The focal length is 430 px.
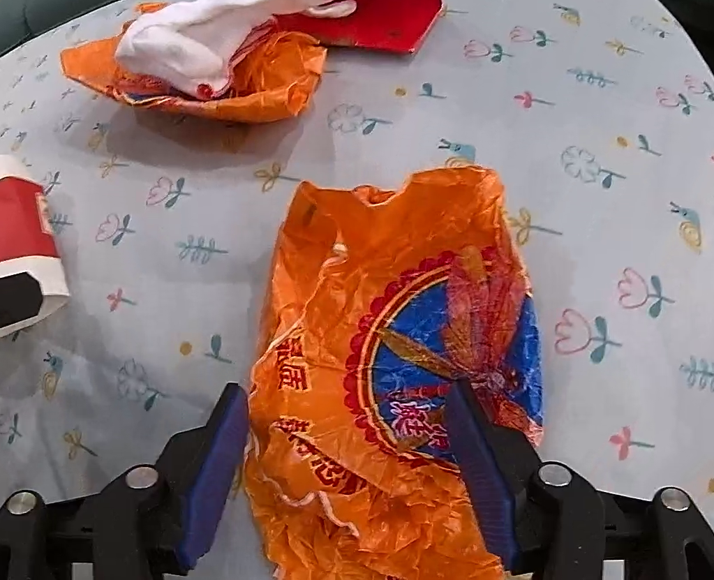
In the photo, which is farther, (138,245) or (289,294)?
(138,245)

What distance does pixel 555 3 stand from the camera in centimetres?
18.8

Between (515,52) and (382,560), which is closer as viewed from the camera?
(382,560)

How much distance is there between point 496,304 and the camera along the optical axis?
0.386ft

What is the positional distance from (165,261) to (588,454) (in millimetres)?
168

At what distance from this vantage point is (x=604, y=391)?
11.9 cm

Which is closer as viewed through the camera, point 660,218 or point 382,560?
point 382,560

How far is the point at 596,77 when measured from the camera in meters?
0.164

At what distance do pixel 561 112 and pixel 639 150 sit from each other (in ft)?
0.124

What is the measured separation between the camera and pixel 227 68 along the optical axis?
166mm

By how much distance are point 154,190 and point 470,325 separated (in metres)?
0.147

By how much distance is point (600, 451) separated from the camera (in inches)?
4.44

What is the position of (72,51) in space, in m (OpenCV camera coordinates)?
(-0.155, -0.130, 0.172)

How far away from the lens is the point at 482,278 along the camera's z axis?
120 millimetres

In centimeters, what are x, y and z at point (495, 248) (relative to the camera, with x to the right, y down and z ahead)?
(3.9, -1.2, 11.8)

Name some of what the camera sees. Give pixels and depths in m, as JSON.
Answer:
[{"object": "crumpled wrapper", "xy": [218, 88], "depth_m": 0.168}, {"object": "cloth", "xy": [623, 95], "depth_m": 0.158}, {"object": "orange bag", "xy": [392, 375], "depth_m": 0.122}, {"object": "glove", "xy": [218, 24], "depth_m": 0.157}]

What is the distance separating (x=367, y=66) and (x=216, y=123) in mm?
76

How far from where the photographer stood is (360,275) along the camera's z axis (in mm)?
128
